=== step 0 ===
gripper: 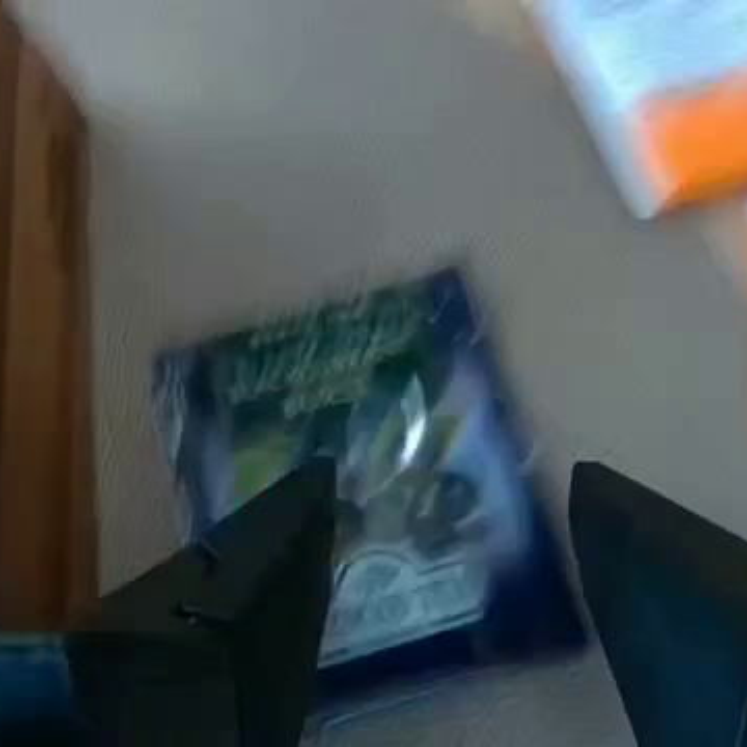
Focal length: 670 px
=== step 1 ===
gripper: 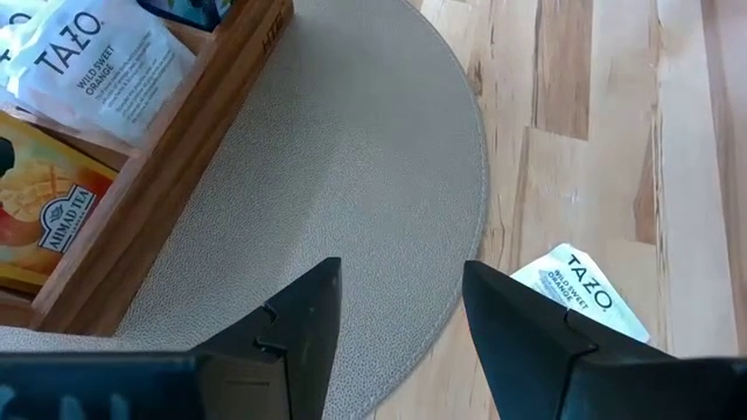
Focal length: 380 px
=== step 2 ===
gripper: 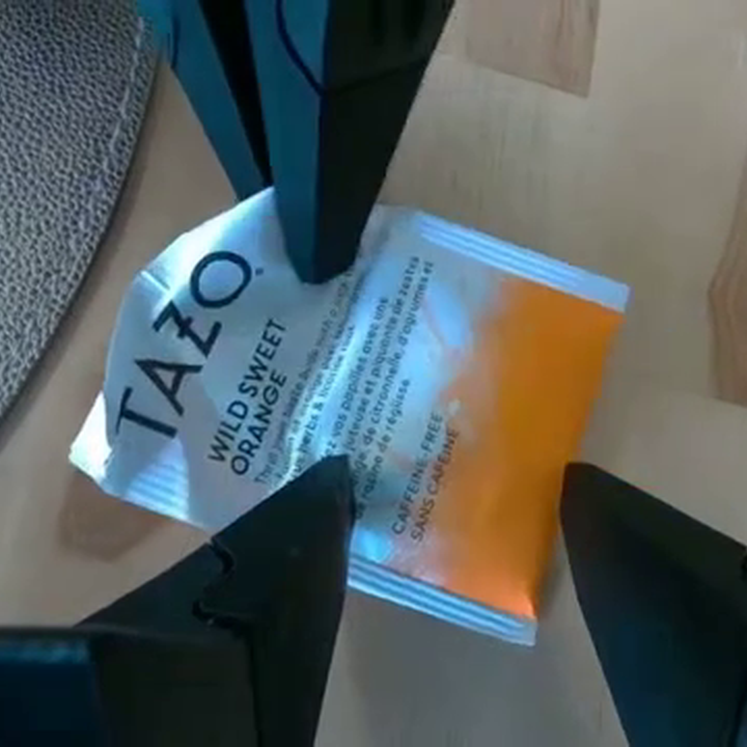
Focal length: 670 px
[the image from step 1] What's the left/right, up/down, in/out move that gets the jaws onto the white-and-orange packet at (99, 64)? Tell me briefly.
You'd move 5.5 in left, 2.4 in up and 3.6 in forward.
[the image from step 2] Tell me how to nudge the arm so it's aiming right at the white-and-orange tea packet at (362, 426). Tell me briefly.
Move the gripper 0.7 in left and 0.5 in up.
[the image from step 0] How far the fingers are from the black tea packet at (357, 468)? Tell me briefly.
The gap is 1.1 in.
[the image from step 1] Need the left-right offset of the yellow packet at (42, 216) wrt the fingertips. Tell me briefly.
Estimate: 6.4 in left.
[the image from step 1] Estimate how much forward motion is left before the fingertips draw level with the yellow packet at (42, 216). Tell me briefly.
About 2.5 in, forward only.
